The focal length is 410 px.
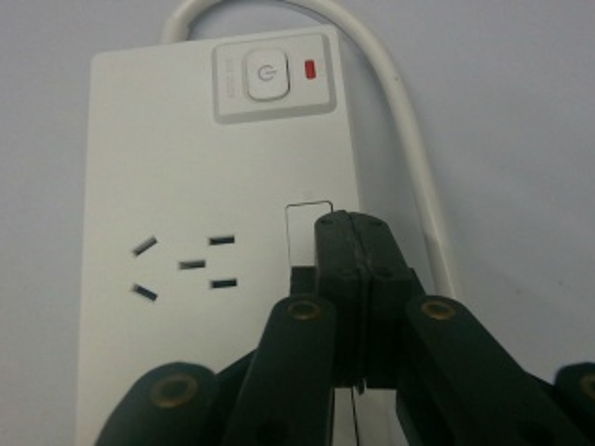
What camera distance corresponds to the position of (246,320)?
0.372 ft

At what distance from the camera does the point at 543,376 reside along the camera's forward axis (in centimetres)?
12.4

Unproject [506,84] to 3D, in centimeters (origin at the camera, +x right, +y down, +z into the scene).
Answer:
(7.9, -5.2, 14.9)

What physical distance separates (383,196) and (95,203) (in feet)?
0.311

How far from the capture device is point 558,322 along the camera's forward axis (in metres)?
0.128

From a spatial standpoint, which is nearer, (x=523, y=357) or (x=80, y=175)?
(x=523, y=357)

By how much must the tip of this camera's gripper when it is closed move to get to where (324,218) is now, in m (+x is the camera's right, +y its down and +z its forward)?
(-0.005, -0.008, 0.000)

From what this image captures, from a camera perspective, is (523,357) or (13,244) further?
(13,244)

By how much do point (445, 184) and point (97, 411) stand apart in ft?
0.424

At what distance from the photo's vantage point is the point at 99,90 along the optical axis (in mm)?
138

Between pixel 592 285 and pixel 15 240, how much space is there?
0.204 meters

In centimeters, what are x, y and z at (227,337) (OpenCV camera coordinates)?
(-1.9, 3.2, 11.3)

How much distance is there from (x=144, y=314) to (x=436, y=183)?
0.344 feet

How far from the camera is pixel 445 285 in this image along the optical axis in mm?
119

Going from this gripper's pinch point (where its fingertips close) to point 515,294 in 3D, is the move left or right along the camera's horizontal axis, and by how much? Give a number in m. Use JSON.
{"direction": "right", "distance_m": 0.060}

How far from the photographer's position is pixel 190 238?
0.121 meters

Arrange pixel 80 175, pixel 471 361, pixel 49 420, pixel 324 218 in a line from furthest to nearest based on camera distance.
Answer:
1. pixel 80 175
2. pixel 49 420
3. pixel 324 218
4. pixel 471 361

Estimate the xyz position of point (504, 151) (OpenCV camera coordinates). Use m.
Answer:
(0.075, -0.026, 0.143)

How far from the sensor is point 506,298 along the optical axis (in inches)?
5.16

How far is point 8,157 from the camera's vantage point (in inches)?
6.40

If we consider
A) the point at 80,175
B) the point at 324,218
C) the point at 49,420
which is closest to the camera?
the point at 324,218

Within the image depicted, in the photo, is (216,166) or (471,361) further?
(216,166)

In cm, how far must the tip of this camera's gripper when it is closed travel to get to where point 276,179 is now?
2.9

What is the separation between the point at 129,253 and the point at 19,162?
3.09 inches

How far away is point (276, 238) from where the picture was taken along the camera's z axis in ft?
0.387

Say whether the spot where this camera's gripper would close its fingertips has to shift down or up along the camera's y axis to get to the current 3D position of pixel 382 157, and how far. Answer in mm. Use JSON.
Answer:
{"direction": "up", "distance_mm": 30}

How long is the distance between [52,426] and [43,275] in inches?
2.01
